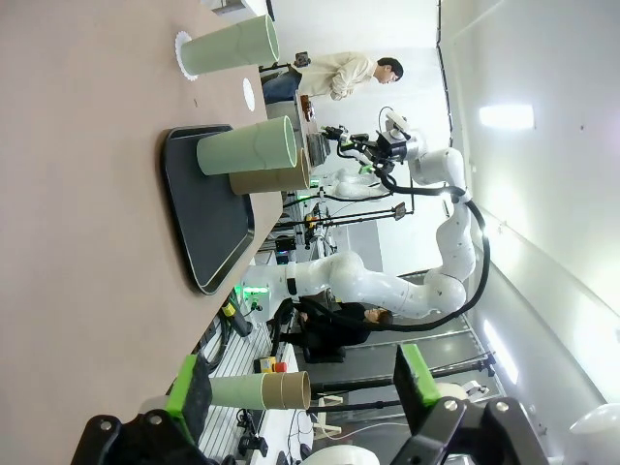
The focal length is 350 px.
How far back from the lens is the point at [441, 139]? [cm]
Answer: From where the picture was taken, the point at [441, 139] is about 338.1 centimeters away.
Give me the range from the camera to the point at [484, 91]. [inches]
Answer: Seen from the camera, the point at [484, 91] lies at a depth of 120.2 inches.
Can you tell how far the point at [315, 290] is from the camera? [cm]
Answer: Looking through the camera, the point at [315, 290] is about 108.3 centimeters away.
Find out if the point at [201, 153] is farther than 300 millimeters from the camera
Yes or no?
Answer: Yes
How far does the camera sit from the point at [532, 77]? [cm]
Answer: The z-distance from the camera to the point at [532, 77] is 221.6 centimeters.
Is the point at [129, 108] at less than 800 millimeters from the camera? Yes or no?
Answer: Yes
